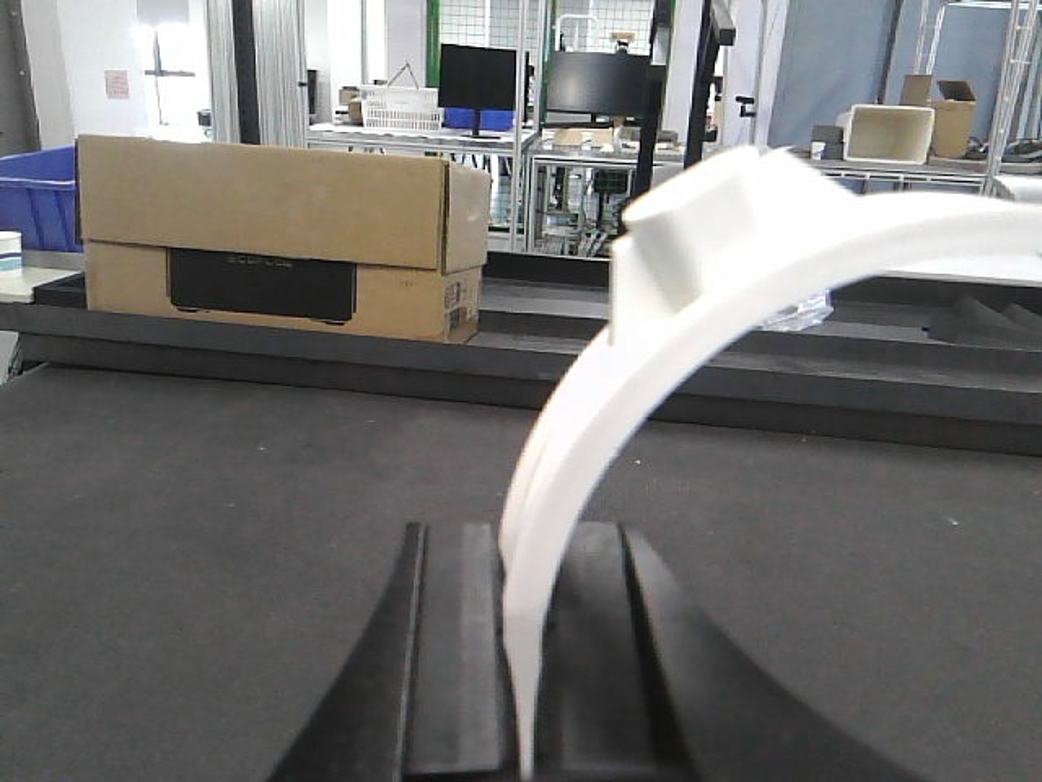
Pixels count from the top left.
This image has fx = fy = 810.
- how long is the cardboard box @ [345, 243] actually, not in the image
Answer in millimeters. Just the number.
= 495
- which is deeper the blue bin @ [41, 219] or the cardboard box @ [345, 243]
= blue bin
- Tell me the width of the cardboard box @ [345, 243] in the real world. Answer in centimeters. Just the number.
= 21.2
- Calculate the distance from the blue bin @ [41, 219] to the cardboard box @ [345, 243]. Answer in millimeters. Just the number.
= 988
